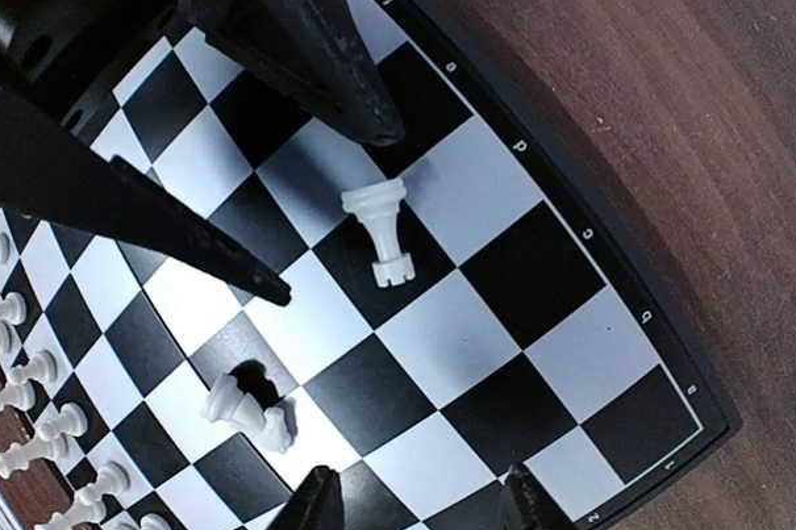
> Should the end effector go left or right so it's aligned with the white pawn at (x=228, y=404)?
left
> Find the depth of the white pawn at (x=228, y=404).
approx. 5.0 inches
